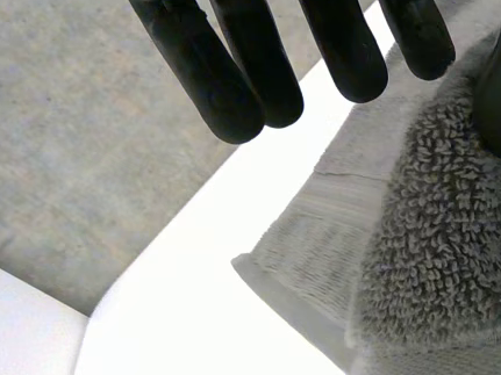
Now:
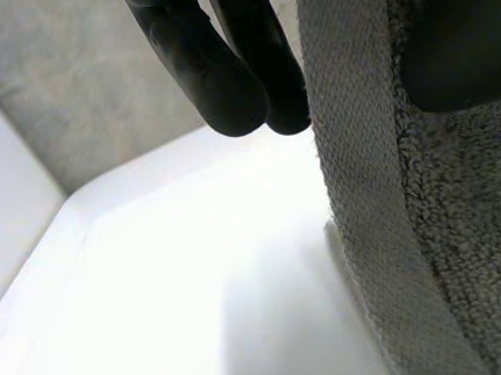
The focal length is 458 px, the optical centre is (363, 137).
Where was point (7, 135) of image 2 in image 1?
[13, 285]
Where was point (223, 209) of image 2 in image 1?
[216, 278]
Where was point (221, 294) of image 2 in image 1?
[229, 355]
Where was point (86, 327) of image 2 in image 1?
out of view
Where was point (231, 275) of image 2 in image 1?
[234, 335]
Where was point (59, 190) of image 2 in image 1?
[79, 316]
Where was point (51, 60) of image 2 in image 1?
[26, 204]
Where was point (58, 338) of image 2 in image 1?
out of view
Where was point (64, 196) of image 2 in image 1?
[85, 319]
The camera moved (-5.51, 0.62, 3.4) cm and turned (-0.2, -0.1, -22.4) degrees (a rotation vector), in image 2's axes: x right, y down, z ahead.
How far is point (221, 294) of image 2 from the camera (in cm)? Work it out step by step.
Same point in image 1: (229, 355)
Lens distortion: small
Corrected for the turn = (229, 355) rotated by (0.2, 0.1, 22.4) degrees = (158, 286)
Parallax in x = 158 - 221 = -63 px
Pixels from centre = 158 - 363 = -205 px
Depth = (focal length · move right - pixels from centre · move ahead) / parallax = (458 · (-5.51) - (-205) · 3.4) / (-63) = (-2523.58 - (-697)) / (-63) = -1826.58 / (-63) = 29.0 cm
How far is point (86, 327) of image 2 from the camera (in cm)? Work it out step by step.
Same point in image 1: out of view, so can't triangulate
Estimated depth ≈ 30.1 cm
